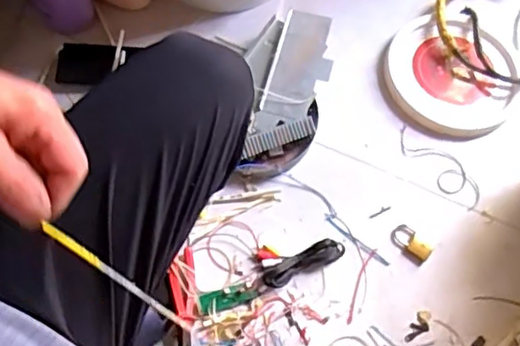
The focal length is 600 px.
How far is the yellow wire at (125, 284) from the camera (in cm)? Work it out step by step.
Opposite edges: (42, 224), (191, 331)
Physical size ≈ 11.2 cm
Size in pixels = √((191 − 42)² + (331 − 224)²) = 183 px
Depth = focal length × physical size / size in pixels = 600 × 11.2 / 183 = 36.7 cm
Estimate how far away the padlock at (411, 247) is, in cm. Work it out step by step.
Opposite edges: (392, 230), (427, 259)
Physical size ≈ 6.7 cm
Size in pixels = √((427 − 392)² + (259 − 230)²) = 45 px
Depth = focal length × physical size / size in pixels = 600 × 6.7 / 45 = 89.3 cm
